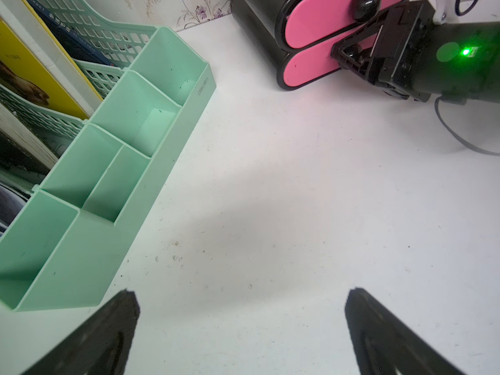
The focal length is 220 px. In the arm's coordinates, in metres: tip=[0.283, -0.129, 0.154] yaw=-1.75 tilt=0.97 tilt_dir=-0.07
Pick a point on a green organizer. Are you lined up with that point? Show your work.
Green organizer: pixel (51, 265)
Going straight down, the gripper lands at: (265, 301)
Offset right in the image ≈ -0.172 m
Offset up in the image ≈ 0.025 m
Image right, in the arm's axes = (cos(yaw), sin(yaw)) = (cos(-1.75), sin(-1.75)) = (-0.178, -0.984)
Image up, in the arm's axes = (-sin(yaw), cos(yaw)) = (0.984, -0.178)
Move = offset right · image right + offset up · image up = -0.172 · (-0.178, -0.984) + 0.025 · (0.984, -0.178) = (0.055, 0.165) m
Goal = tip + move = (0.283, -0.129) + (0.055, 0.165) = (0.338, 0.036) m
Length of the move = √(0.055² + 0.165²) = 0.174 m
Lined up (within 0.02 m)? 0.174 ≥ 0.02, so no
